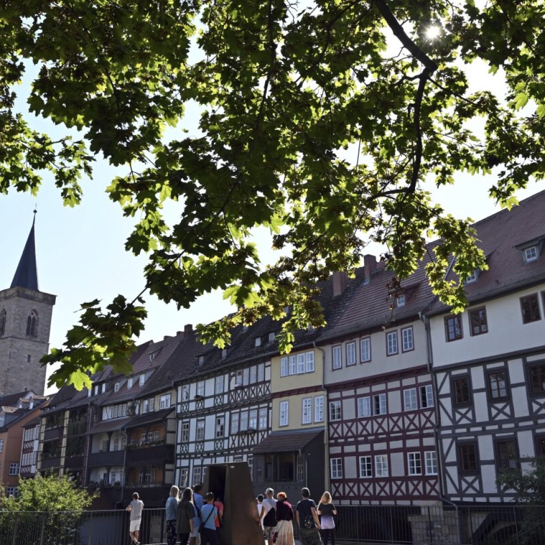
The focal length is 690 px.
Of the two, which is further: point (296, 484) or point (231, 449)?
point (231, 449)

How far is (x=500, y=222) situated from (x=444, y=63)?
71.0 feet

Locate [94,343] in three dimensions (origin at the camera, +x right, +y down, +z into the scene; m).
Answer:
(-1.65, 0.66, 6.41)

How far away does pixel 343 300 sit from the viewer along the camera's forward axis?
119 feet

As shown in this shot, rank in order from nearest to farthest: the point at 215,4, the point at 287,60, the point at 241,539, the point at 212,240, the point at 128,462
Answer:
the point at 212,240 < the point at 287,60 < the point at 215,4 < the point at 241,539 < the point at 128,462

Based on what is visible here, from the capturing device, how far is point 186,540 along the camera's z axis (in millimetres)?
15180

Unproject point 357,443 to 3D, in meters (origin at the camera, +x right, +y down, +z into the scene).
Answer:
(3.77, 7.53, 30.48)

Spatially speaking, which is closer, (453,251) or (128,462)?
(453,251)

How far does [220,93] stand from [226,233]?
3383 millimetres

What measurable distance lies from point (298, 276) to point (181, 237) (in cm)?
404

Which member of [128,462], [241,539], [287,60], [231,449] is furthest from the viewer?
[128,462]

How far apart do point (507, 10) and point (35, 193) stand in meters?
7.49

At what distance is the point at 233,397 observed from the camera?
39.5 m

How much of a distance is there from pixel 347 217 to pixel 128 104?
2.96 meters

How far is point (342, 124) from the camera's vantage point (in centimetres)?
905

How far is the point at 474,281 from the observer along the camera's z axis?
27500 mm

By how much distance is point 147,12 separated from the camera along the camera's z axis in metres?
8.70

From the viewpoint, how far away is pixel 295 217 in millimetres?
10883

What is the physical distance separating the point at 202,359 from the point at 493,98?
35823 mm

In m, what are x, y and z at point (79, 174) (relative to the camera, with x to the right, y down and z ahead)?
(-3.13, -1.58, 11.17)

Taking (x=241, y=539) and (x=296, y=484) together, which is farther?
(x=296, y=484)

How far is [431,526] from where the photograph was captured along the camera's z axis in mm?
19359

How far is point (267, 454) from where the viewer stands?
113ft
